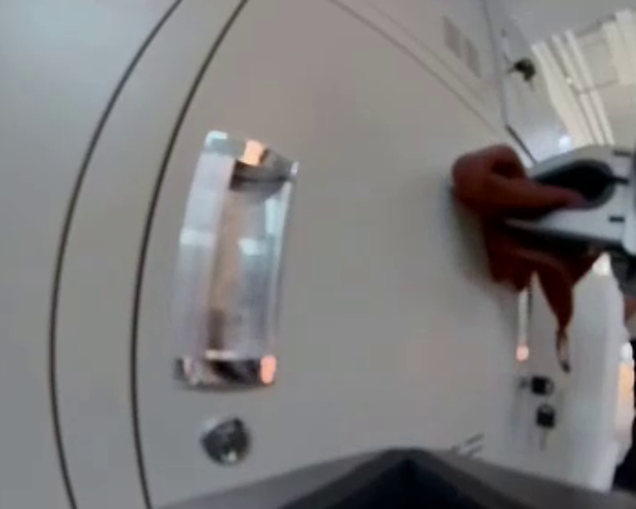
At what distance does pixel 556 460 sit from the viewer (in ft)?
0.833

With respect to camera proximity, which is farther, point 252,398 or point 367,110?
point 367,110

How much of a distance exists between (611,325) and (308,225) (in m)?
0.618

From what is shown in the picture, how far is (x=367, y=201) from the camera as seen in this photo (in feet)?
0.526

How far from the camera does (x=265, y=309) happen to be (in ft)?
0.403

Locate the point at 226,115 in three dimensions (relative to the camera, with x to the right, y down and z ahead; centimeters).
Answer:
(-4.5, -6.5, 13.2)

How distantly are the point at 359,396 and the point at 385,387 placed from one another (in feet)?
0.059

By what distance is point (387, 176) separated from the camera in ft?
0.562

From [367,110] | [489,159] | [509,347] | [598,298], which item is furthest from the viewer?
[598,298]

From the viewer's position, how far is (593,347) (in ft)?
1.056

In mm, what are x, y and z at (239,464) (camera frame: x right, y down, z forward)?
(-40, 88, 101)

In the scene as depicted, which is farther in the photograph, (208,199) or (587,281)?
(587,281)

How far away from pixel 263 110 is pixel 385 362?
0.488 ft

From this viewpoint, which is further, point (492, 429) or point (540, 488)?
point (492, 429)

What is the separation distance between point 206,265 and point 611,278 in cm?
67.6

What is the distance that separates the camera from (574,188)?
166mm

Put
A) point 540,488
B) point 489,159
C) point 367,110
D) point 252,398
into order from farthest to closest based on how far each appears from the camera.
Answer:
point 367,110 > point 489,159 > point 252,398 > point 540,488

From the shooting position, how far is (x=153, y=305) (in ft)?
0.342

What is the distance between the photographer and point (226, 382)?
10.9cm

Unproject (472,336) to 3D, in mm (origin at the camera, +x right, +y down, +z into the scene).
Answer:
(122, 63, 187)

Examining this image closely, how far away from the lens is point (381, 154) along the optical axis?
173 millimetres

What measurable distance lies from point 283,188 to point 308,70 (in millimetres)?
80

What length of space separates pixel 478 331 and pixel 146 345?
0.719 ft
